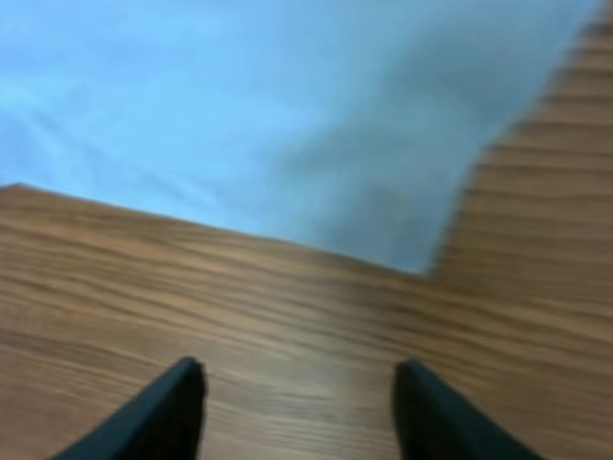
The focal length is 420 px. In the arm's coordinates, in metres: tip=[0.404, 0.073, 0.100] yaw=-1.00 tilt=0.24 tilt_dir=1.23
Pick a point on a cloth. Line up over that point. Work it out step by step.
Cloth: at (291, 120)
Going straight down, the gripper lands at: (333, 248)
Error right in the image ≈ -0.021 m
Error up in the image ≈ 0.060 m
Image right, in the arm's axes = (cos(yaw), sin(yaw)) = (cos(-1.00), sin(-1.00)) = (0.540, -0.841)
Image up, in the arm's axes = (-sin(yaw), cos(yaw)) = (0.841, 0.540)
Move = error right * image right + error up * image up = -0.021 * (0.540, -0.841) + 0.060 * (0.841, 0.540) = (0.039, 0.050) m
New position = tip + move = (0.404, 0.073) + (0.039, 0.050) = (0.443, 0.123) m
Length of the move = sqrt(0.039^2 + 0.050^2) = 0.063 m
Already lined up (within 0.02 m)? 0.063 >= 0.02, so no
